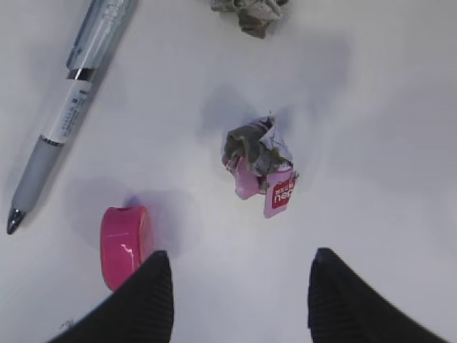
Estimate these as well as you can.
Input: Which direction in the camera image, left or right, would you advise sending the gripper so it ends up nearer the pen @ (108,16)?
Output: left
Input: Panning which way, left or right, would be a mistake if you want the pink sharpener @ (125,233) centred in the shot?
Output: right
